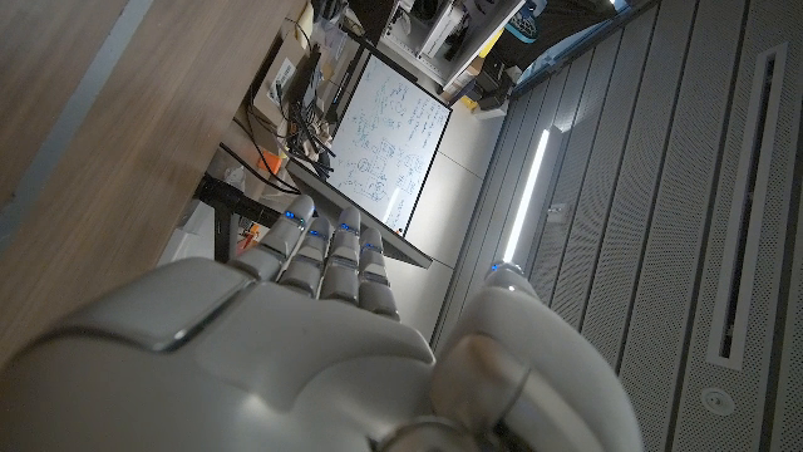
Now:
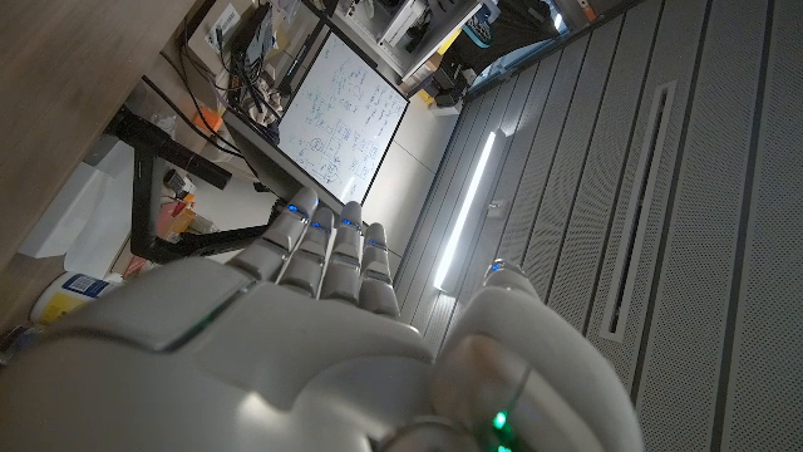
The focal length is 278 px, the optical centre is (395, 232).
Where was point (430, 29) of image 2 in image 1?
[469, 33]
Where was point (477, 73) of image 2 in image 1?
[522, 69]
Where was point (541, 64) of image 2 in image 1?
[598, 48]
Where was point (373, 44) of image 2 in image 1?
[411, 59]
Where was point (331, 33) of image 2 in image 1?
[372, 55]
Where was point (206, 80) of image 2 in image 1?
[268, 131]
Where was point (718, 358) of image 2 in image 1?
out of view
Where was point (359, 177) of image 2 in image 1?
[406, 192]
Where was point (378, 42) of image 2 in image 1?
[416, 55]
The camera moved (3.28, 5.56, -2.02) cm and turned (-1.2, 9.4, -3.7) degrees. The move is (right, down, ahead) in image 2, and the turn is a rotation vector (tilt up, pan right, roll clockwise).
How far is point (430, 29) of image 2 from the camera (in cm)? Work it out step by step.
Match in image 1: (469, 33)
Lens distortion: small, but non-square pixels can throw off triangulation
Estimated depth: about 219.6 cm
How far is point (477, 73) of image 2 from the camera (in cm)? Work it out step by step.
Match in image 1: (522, 69)
Lens distortion: small, but non-square pixels can throw off triangulation
Estimated depth: about 254.7 cm
